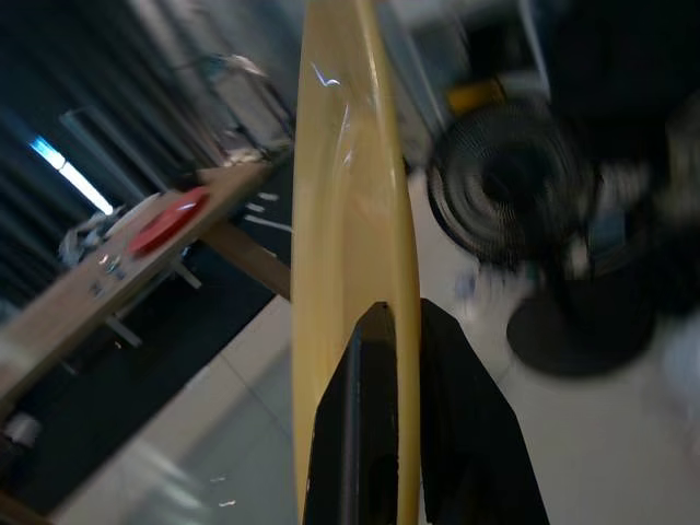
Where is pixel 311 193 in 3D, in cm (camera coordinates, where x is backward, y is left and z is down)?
(-20.5, 1.8, -2.9)

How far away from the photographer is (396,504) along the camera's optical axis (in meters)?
0.06

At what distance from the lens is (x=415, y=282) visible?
0.241 ft

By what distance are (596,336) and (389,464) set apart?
0.99 metres

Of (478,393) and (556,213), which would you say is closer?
(478,393)

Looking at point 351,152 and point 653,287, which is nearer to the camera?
point 351,152

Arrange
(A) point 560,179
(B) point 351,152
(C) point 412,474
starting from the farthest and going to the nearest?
(A) point 560,179, (B) point 351,152, (C) point 412,474

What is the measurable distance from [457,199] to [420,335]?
2.630 ft

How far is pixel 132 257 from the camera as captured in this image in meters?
0.86

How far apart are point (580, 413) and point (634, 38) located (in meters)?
0.86

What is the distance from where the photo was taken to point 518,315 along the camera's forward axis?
3.509ft

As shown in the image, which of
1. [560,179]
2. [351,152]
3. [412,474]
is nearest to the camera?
[412,474]

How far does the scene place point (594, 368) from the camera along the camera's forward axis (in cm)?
87.4

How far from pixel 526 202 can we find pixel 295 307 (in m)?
0.66

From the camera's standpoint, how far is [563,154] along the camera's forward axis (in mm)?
732

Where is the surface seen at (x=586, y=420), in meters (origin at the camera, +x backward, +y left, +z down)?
(-0.830, -0.441, 0.308)

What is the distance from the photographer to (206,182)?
0.95 metres

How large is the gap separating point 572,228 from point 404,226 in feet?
2.54

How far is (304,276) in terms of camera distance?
218 mm

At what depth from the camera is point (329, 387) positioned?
0.08 meters

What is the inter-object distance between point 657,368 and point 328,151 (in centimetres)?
90.1

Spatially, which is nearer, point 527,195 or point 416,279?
point 416,279

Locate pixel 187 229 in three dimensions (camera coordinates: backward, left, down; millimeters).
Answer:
(-806, 296, -49)
